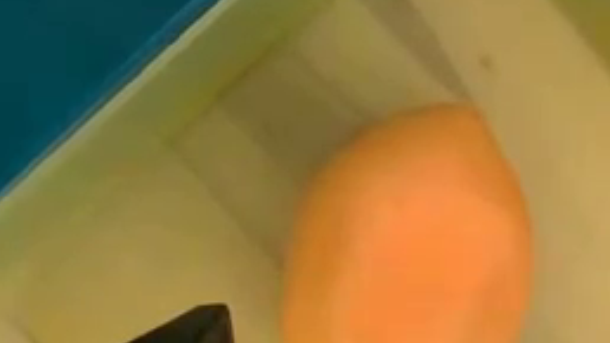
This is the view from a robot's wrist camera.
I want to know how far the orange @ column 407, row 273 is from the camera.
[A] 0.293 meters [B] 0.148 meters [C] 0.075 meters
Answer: B
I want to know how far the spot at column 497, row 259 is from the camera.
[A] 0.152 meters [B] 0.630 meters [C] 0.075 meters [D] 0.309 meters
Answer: A
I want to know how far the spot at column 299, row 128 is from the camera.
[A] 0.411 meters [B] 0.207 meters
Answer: B
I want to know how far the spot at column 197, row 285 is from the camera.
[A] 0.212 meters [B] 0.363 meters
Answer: A
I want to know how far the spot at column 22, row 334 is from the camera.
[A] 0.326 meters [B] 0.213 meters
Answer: B
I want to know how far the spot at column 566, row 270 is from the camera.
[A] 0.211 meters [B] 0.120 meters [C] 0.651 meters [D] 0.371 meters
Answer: A
